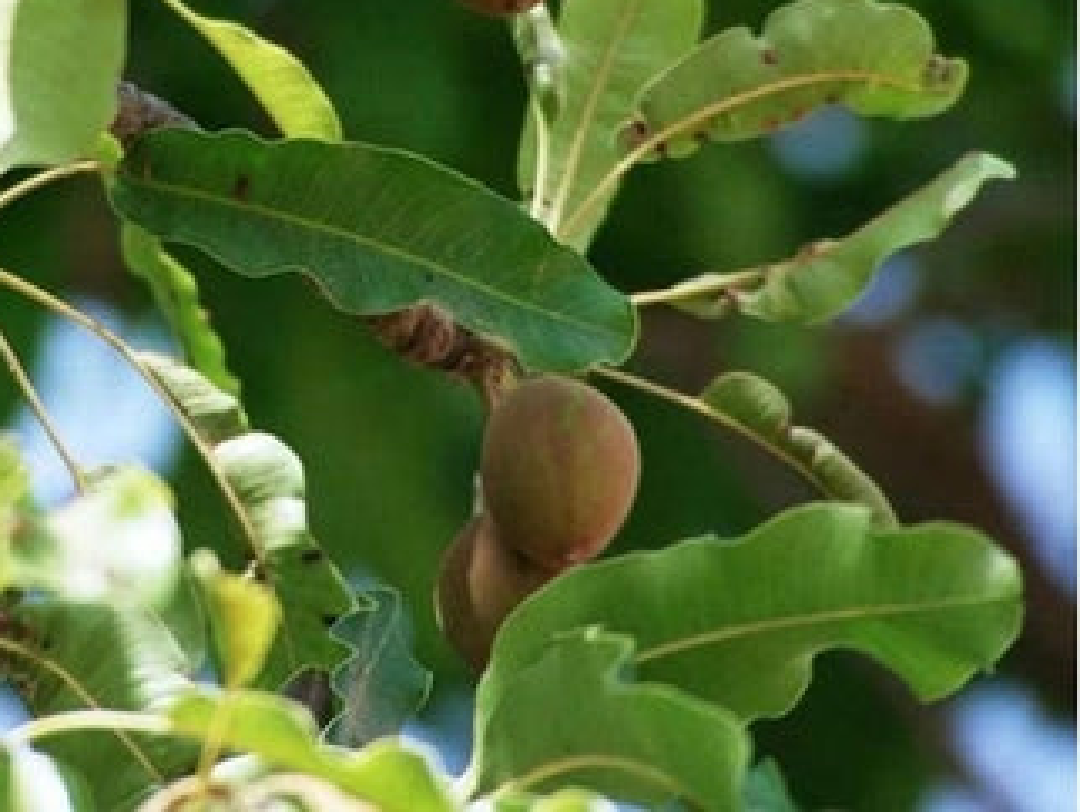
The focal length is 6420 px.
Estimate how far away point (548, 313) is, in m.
1.550
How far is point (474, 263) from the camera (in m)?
1.557
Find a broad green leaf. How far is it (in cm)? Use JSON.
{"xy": [799, 612], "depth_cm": 145.2}
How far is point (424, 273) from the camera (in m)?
1.556
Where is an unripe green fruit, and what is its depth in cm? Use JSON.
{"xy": [558, 471], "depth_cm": 157.8}
